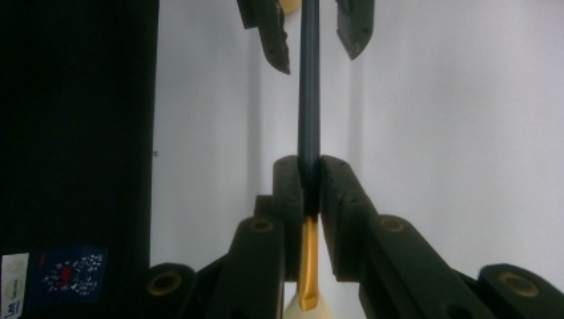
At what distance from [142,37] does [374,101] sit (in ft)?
0.471

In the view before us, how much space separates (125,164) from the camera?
0.176 metres

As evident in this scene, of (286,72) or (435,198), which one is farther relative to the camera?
(435,198)

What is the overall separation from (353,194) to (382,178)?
0.110 metres

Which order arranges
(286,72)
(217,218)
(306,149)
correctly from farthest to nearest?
(217,218), (286,72), (306,149)

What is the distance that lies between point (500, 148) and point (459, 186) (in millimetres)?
36

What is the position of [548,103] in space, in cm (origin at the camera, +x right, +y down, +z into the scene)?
(16.9, -3.6, 18.2)

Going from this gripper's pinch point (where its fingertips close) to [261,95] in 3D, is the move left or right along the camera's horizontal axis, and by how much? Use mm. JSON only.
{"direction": "left", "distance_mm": 21}

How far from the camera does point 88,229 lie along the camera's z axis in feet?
0.577

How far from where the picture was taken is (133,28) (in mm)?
171

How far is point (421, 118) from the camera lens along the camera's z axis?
177 mm

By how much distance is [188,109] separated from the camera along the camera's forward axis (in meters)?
0.169

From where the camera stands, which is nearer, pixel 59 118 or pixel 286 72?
pixel 286 72

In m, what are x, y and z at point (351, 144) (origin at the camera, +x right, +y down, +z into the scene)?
(0.042, -0.009, 0.175)

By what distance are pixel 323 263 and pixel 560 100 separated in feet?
0.597

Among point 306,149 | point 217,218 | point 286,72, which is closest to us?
point 306,149

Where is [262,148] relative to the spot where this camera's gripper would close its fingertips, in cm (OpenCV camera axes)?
(-2.0, -1.3, 5.9)

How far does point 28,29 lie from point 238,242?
19.2cm

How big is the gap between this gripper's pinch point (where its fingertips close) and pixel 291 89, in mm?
77

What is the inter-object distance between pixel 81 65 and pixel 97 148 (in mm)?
50

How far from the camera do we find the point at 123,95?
0.174 m

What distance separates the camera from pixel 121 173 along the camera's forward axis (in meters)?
0.176

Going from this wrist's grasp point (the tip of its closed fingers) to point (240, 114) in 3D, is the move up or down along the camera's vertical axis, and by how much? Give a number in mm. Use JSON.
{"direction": "up", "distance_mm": 33}

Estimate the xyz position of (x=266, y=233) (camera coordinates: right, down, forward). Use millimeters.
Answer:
(-3, 17, 66)

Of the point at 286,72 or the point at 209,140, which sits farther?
the point at 209,140

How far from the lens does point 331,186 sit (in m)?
0.080

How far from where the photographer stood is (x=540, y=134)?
0.182 m
